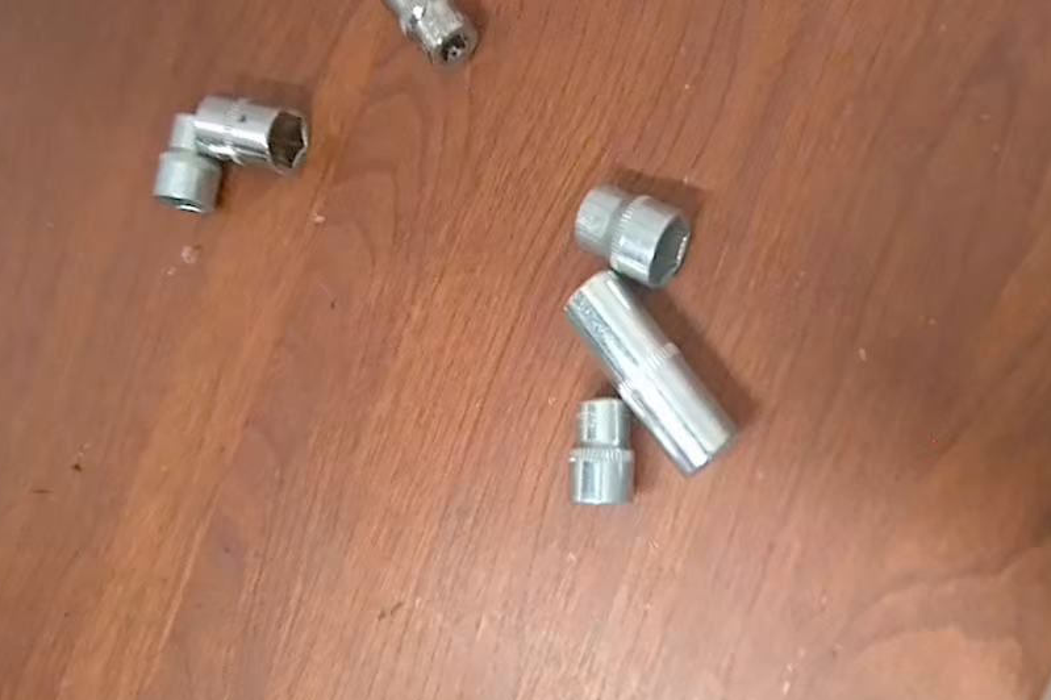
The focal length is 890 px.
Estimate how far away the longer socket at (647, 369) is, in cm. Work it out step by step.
True size ≈ 4.8 cm
Edges: (580, 287), (716, 455)
Apparent size = √((716 - 580)² + (455 - 287)²) = 216 px
Depth = focal length × true size / apparent size = 890 × 4.8 / 216 = 19.8 cm
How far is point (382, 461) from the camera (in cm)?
24.2
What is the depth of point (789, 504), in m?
0.205
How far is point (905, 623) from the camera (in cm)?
19.5
